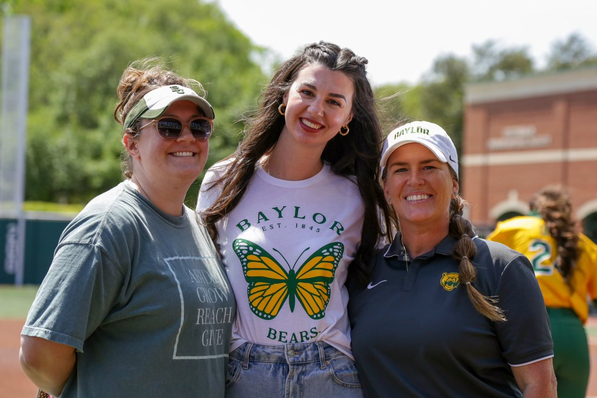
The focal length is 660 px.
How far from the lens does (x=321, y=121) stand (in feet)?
10.4

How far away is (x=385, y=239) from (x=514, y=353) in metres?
0.99

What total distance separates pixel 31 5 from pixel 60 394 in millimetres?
49852

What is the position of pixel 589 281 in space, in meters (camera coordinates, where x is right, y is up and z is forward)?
(2.39, -0.68, 5.39)

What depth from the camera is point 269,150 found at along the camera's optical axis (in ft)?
11.5

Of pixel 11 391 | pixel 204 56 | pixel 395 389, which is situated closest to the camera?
pixel 395 389

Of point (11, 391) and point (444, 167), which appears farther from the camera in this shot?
point (11, 391)

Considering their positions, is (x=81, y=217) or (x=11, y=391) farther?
(x=11, y=391)

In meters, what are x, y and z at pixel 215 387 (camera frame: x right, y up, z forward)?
(-0.33, -0.76, 2.63)

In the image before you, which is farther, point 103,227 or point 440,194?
point 440,194

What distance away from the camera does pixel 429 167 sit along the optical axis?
2.92 m

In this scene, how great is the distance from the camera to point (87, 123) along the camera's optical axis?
34.6m

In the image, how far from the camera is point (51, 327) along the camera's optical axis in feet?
7.34

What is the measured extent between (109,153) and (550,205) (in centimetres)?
2767

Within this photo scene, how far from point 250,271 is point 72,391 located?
0.93 metres

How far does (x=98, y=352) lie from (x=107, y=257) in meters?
0.36

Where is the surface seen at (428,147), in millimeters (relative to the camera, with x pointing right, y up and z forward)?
(566, 224, 2855)

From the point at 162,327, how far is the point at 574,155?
2696 centimetres

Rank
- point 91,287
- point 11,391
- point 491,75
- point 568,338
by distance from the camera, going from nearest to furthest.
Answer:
point 91,287 → point 568,338 → point 11,391 → point 491,75

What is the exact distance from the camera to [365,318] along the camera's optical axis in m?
2.89

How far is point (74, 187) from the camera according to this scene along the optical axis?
106ft

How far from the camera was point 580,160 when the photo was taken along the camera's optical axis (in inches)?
1041

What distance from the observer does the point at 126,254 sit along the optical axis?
2.38 meters
